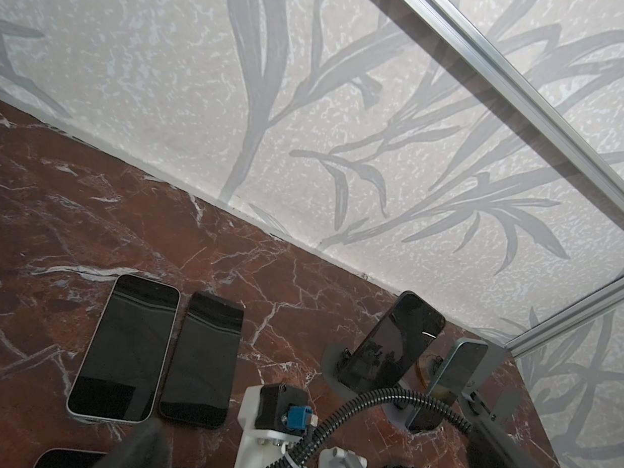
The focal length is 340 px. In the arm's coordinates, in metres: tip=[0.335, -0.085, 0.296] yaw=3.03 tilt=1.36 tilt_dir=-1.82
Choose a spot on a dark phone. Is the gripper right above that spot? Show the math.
Dark phone: pixel (196, 395)
Where the gripper would land: below the picture
Offset right in the picture ≈ 0.036 m
Offset up in the picture ≈ 0.139 m
Picture right, in the arm's axes = (cos(yaw), sin(yaw)) = (cos(3.03), sin(3.03)) = (-0.994, 0.111)
Picture up, in the arm's axes = (-sin(yaw), cos(yaw)) = (-0.111, -0.994)
Move = offset right × picture right + offset up × picture up = 0.036 × (-0.994, 0.111) + 0.139 × (-0.111, -0.994) = (-0.051, -0.134) m
Target = tip + move = (0.335, -0.085) + (-0.051, -0.134) = (0.284, -0.219) m
Length of the move = √((-0.051)² + (-0.134)²) = 0.143 m
Lined up (within 0.02 m)? 0.143 ≥ 0.02, so no
